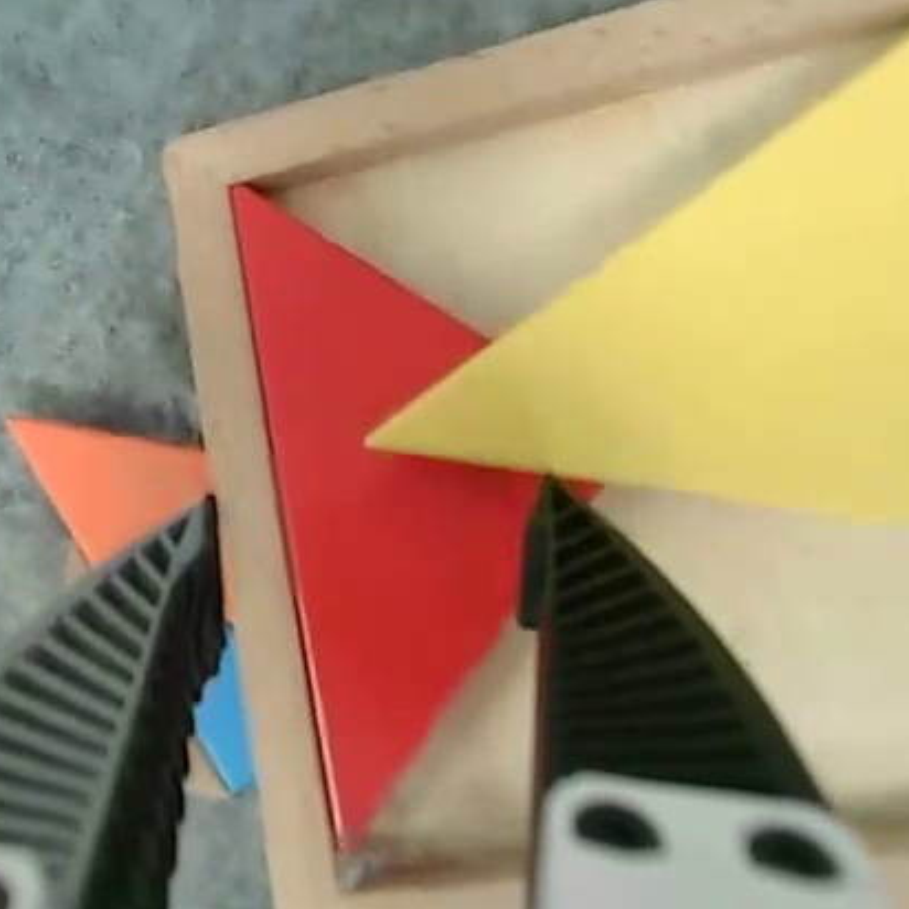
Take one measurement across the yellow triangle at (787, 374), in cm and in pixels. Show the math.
True size ≈ 5.1 cm
Opposite edges: (669, 215), (896, 522)
Size in the image = sqrt((896 - 669)^2 + (522 - 215)^2) = 382 px
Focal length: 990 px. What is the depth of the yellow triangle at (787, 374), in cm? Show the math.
Depth = focal length * true size / size in the image = 990 * 5.1 / 382 = 13.2 cm
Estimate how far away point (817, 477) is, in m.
0.136
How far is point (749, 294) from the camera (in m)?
0.137
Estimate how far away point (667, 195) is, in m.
0.148
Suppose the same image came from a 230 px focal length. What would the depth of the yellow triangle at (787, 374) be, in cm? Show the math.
Depth = focal length * true size / size in the image = 230 * 5.1 / 382 = 3.1 cm
